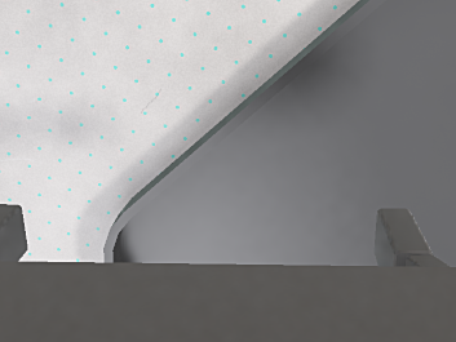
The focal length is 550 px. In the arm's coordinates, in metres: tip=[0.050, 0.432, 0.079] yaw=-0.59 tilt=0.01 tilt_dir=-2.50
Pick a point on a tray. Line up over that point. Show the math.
Tray: at (390, 136)
Spot straight below the gripper: (223, 139)
Error right in the picture ≈ 0.074 m
Error up in the picture ≈ -0.002 m
Picture right, in the arm's axes = (cos(yaw), sin(yaw)) = (cos(-0.59), sin(-0.59)) = (0.831, -0.556)
Picture up, in the arm's axes = (-sin(yaw), cos(yaw)) = (0.556, 0.831)
Move = error right · picture right + error up · picture up = 0.074 · (0.831, -0.556) + (-0.002) · (0.556, 0.831) = (0.060, -0.043) m
Goal = tip + move = (0.050, 0.432) + (0.060, -0.043) = (0.110, 0.389) m
Distance to move = √(0.060² + (-0.043)²) = 0.074 m
Lined up already (within 0.02 m)? 0.074 ≥ 0.02, so no
